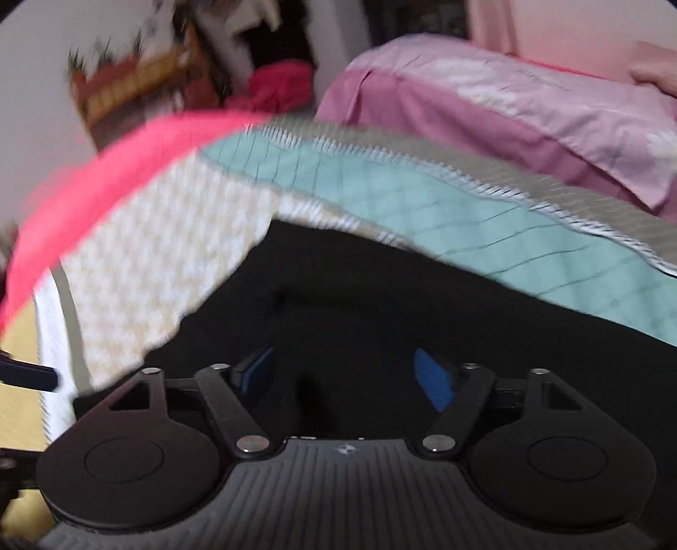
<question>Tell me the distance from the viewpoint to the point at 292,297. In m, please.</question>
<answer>0.213 metres.</answer>
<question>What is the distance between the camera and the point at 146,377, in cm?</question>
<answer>7.7 centimetres.</answer>
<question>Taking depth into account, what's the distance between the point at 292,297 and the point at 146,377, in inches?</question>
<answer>5.5 inches.</answer>
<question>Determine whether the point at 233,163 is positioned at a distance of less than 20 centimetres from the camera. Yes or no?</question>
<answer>No.</answer>
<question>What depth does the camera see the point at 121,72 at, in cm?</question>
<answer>103.7 centimetres.</answer>
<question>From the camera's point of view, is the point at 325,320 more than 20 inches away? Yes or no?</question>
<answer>No.</answer>
